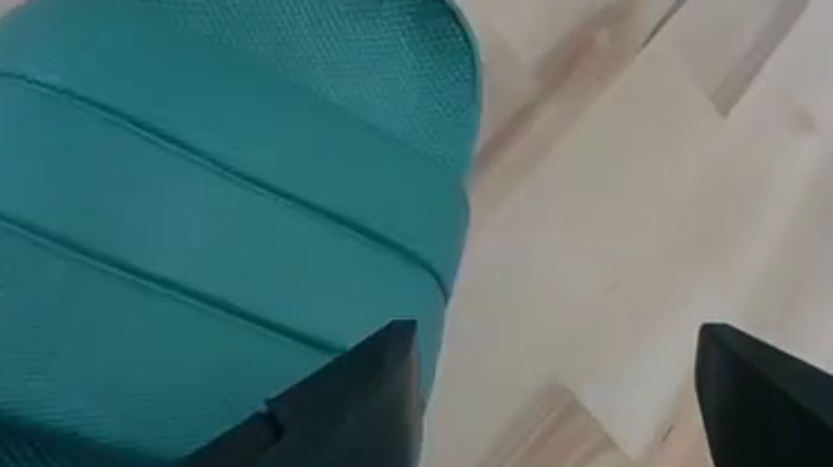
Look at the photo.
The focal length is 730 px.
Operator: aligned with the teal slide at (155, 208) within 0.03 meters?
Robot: No.
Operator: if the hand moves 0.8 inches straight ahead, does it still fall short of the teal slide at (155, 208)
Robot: No.
